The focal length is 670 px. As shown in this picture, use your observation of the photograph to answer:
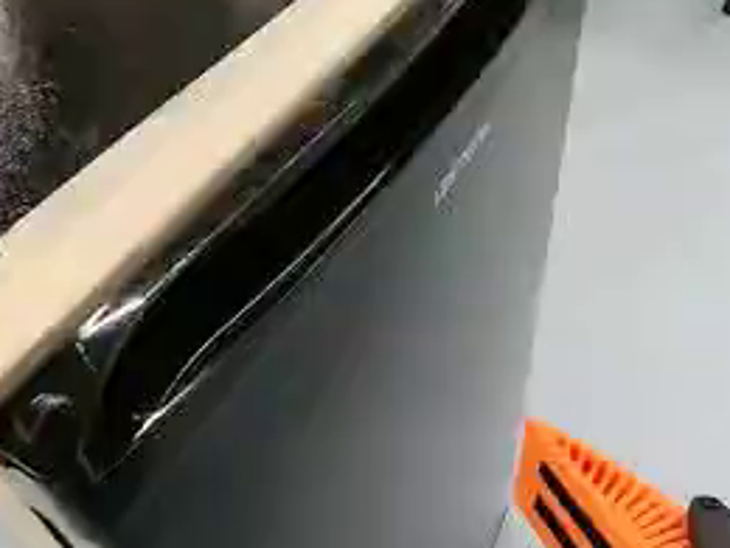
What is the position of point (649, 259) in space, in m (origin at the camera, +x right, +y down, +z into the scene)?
(0.512, -0.024, 1.326)

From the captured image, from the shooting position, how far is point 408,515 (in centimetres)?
44.9

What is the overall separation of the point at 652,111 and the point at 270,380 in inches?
66.08

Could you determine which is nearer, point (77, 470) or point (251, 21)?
point (77, 470)

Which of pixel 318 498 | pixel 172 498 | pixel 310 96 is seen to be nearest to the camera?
pixel 172 498

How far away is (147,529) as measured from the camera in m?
0.18

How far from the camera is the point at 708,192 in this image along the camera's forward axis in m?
1.46

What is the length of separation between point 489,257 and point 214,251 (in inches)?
10.41

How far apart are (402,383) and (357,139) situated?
0.14m

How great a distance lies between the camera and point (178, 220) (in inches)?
8.24

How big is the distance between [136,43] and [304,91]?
106mm

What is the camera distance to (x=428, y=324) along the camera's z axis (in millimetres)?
359

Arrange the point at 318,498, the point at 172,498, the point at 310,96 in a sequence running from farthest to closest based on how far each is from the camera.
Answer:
the point at 318,498
the point at 310,96
the point at 172,498

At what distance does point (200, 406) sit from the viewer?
190mm

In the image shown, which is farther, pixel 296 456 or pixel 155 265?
pixel 296 456

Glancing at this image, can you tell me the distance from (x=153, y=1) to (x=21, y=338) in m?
0.24

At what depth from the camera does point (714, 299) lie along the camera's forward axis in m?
1.25

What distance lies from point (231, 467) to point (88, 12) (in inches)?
10.36

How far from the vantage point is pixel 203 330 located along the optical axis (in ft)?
0.64

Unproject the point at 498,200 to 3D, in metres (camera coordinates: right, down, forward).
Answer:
(0.077, -0.043, 0.416)

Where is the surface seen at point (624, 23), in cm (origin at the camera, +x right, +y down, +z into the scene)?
(71.8, -70.5, 203.9)

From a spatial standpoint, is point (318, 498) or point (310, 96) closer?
point (310, 96)

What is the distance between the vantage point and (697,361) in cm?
115.4
